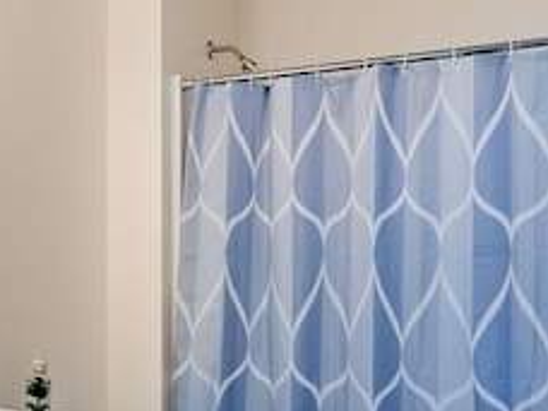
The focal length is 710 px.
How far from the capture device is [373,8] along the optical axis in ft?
9.92

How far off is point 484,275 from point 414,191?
0.31 metres

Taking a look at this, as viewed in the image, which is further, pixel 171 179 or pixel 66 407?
pixel 171 179

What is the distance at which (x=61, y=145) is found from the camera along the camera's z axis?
210 centimetres

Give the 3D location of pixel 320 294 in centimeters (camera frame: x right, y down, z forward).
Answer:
(13, 28, 230)

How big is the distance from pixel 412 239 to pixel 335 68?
0.58 m

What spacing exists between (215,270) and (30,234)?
0.66 metres

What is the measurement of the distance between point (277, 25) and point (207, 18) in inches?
16.4

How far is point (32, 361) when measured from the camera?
1.85 m

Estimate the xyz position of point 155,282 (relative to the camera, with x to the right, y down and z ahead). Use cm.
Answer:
(-40, 26, 232)

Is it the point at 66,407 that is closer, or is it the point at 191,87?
the point at 66,407

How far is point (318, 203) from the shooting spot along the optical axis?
7.68 feet

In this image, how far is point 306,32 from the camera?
3070mm

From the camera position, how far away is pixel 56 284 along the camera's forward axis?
2.03 m

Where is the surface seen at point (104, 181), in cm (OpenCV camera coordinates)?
(-58, -8, 237)

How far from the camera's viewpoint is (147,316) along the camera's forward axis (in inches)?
91.3

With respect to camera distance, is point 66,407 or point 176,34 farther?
point 176,34

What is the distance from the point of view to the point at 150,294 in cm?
233

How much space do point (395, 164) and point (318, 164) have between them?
22 centimetres

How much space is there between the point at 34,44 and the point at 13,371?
942mm

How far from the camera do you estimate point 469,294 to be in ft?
7.21
